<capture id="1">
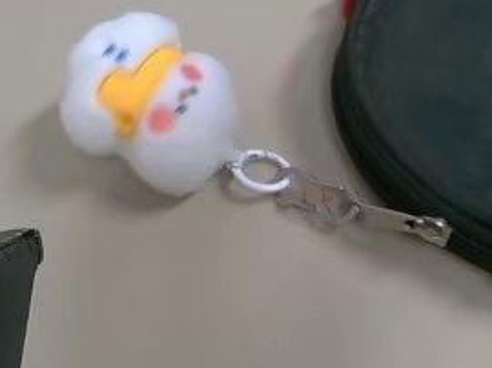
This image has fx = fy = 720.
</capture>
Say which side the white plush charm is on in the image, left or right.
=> left
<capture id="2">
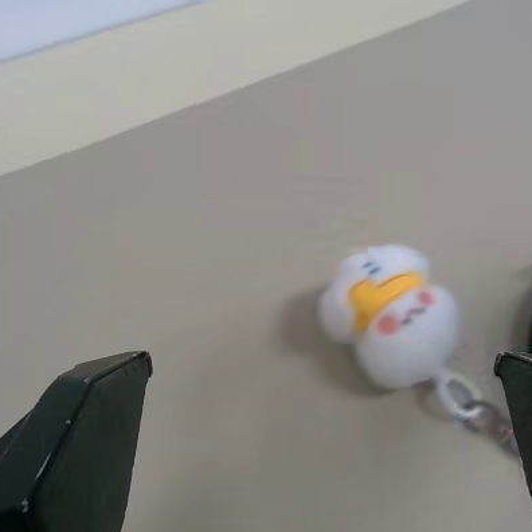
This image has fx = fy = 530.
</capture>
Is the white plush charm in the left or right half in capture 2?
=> right
